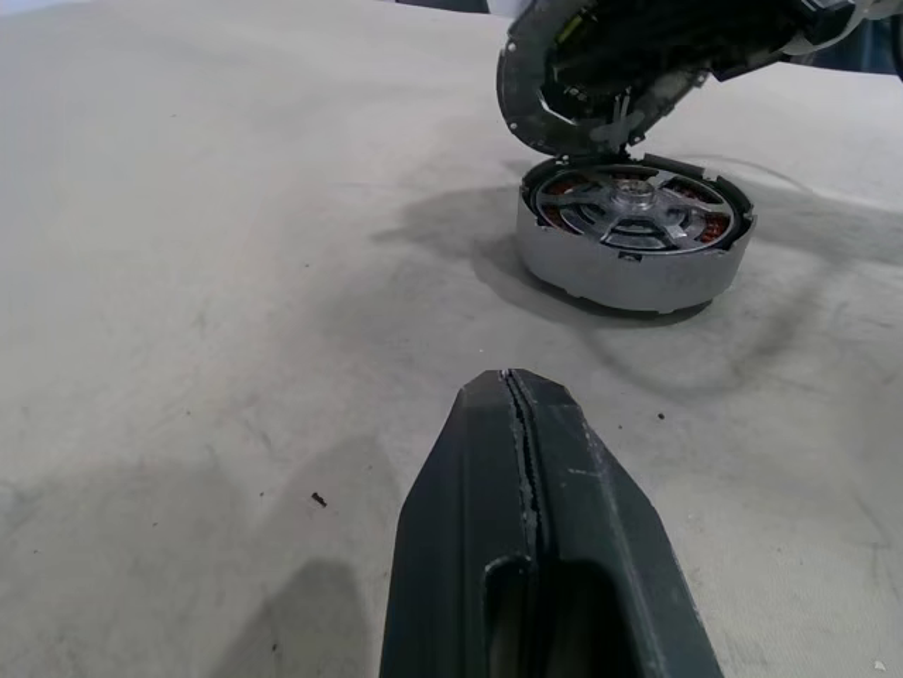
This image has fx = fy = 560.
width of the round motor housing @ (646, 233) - 0.08m
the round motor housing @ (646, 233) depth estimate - 0.19m
